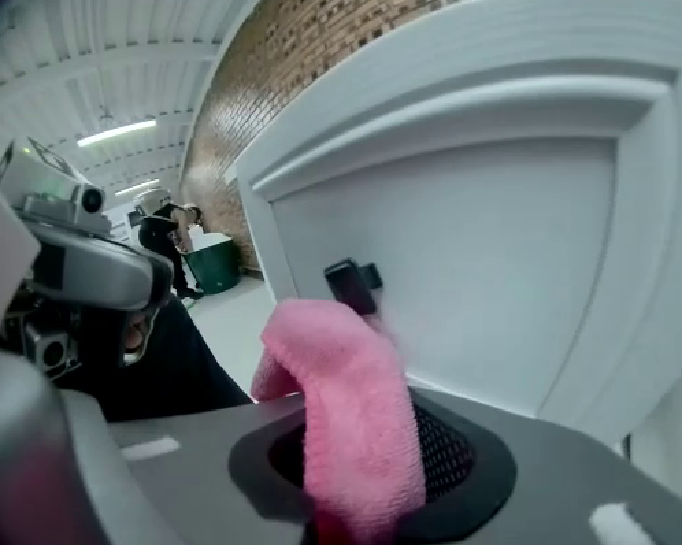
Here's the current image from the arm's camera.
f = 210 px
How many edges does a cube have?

A cube has 12 edges.

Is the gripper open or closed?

Closed on the pink cloth

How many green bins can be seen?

There is one green bin.

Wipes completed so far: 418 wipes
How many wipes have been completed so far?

418 wipes have been completed so far.

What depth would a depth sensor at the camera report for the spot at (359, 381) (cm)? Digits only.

7.3

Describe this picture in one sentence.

A gripper with a pink fuzzy cloth is in front of a white panelled door with a dark handle, in a room with a brick wall and a person bending over a green bin in the background.

